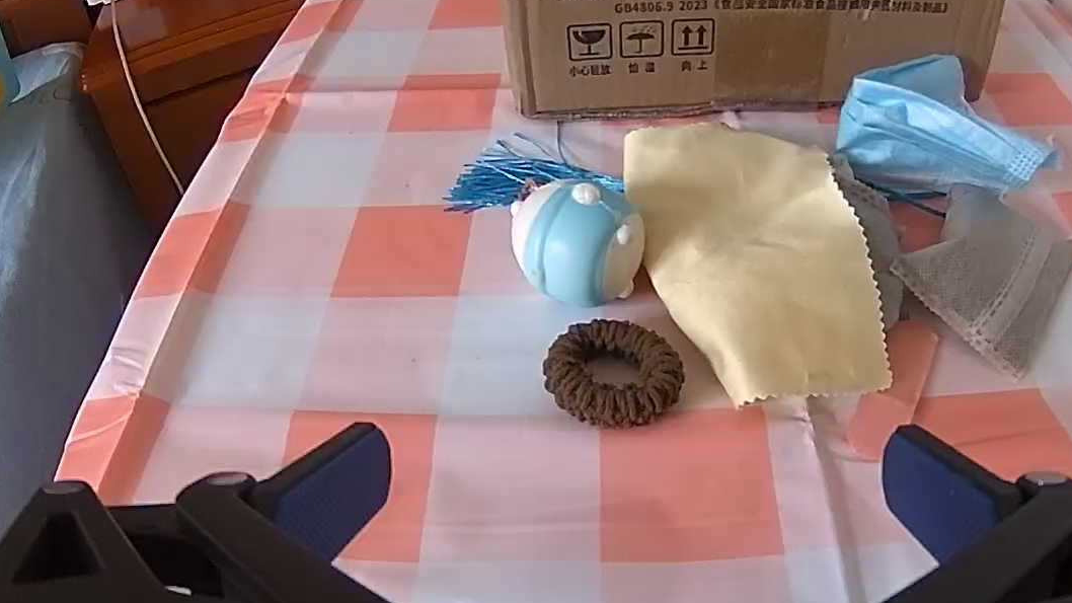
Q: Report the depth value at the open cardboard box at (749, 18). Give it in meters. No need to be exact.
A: The open cardboard box at (749, 18) sits 0.34m from the camera.
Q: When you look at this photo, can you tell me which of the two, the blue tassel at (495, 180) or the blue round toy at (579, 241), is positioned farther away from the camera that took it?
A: Between the blue round toy at (579, 241) and the blue tassel at (495, 180), the one that lies farther from the camera is the blue tassel.
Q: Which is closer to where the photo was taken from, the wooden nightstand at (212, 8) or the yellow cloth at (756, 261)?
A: From the camera's viewpoint, the closer of the wooden nightstand at (212, 8) and the yellow cloth at (756, 261) is the yellow cloth.
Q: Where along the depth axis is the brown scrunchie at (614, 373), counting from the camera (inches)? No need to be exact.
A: Measured from the camera, the brown scrunchie at (614, 373) is 10in away.
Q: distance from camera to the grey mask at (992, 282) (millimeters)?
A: The grey mask at (992, 282) has a depth from the camera of 266mm.
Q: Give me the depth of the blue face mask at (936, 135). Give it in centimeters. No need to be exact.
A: The distance between the lens and the blue face mask at (936, 135) is 29cm.
